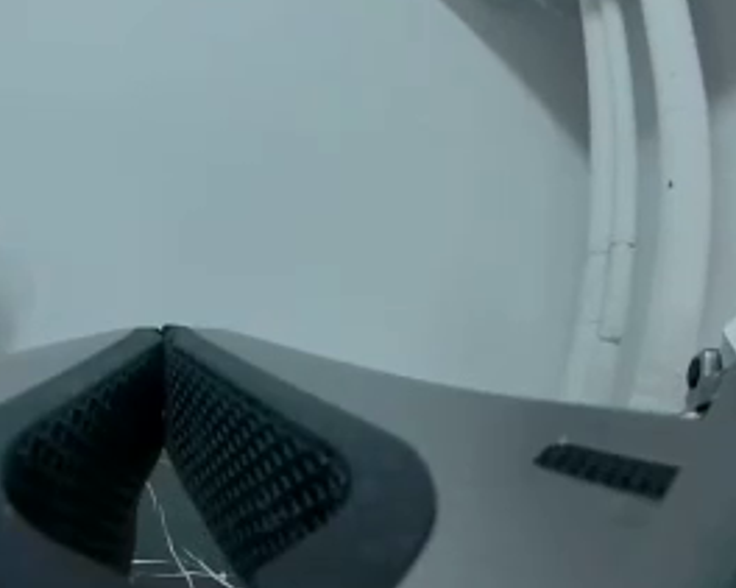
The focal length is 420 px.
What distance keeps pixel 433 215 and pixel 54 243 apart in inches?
40.18

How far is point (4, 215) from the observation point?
2.836 ft

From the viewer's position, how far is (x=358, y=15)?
3.693 ft

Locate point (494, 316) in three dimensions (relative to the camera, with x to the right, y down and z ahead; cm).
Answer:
(33.2, 6.5, 124.5)

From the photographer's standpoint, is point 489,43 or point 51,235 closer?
point 51,235

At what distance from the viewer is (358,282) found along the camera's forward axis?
1.137m

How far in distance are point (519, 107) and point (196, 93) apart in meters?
0.963

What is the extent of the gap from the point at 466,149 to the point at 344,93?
377 millimetres

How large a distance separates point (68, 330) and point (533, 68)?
156.3 centimetres

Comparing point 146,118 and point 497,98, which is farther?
point 497,98

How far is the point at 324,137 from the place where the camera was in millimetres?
1102

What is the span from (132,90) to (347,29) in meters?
0.673

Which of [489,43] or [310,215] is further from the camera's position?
[489,43]

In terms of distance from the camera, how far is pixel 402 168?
1163mm

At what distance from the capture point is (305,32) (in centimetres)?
108.0

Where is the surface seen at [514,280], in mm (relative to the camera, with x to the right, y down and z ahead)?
(394, -24, 1261)

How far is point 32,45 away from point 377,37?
3.622 ft

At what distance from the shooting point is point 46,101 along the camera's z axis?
0.870m

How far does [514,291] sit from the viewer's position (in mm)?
1262

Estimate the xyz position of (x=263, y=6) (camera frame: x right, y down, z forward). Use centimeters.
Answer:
(-24.5, -83.2, 104.2)

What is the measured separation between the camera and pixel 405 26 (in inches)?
45.97
